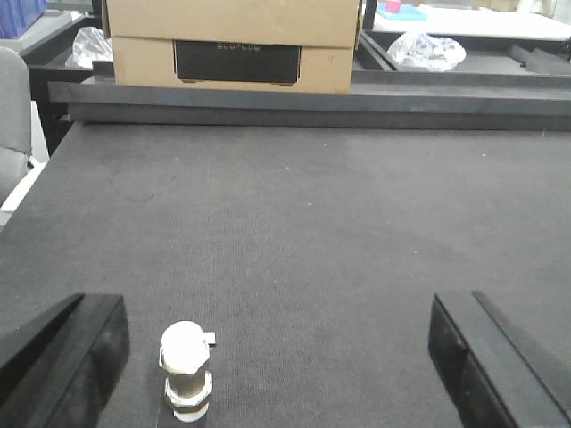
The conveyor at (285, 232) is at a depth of 62 cm.
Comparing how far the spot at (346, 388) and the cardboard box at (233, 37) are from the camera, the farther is the cardboard box at (233, 37).
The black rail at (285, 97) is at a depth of 87 cm.
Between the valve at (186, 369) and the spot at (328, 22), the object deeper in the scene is the spot at (328, 22).
